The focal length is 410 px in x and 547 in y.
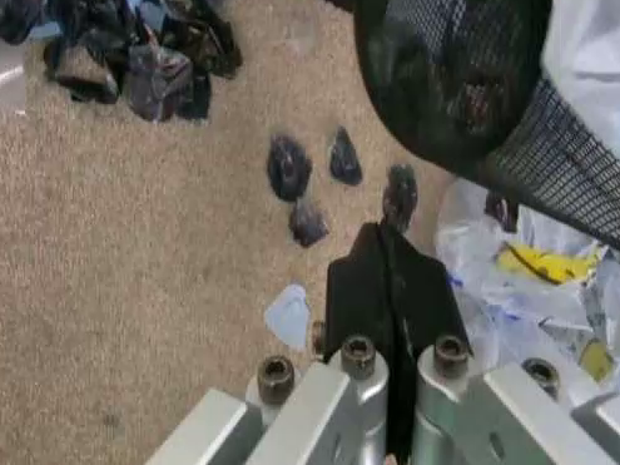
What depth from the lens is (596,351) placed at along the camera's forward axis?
23.06 inches

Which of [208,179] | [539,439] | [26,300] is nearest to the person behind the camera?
[539,439]

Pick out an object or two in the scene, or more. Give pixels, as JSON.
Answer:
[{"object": "tipped trash bin", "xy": [495, 83]}]

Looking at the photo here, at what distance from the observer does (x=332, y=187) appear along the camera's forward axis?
53.1 centimetres

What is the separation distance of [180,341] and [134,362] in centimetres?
4.4

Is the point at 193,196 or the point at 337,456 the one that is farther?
the point at 193,196

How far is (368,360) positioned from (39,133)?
1.280 ft

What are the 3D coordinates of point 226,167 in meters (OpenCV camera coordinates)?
(-0.091, -0.054, 0.460)

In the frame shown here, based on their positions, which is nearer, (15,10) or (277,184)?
(15,10)

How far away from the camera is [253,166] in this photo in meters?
0.48

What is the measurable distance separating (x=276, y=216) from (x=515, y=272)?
0.32 meters

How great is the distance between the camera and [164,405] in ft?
1.30

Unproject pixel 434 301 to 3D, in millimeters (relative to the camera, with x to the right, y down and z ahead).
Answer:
(33, 14, 104)

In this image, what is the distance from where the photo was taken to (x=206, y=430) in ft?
0.24

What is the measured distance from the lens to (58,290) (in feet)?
1.20

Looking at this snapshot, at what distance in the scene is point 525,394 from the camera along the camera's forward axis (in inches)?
2.65

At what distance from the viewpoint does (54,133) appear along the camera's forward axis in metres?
0.38

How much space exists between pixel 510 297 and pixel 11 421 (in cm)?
54.7
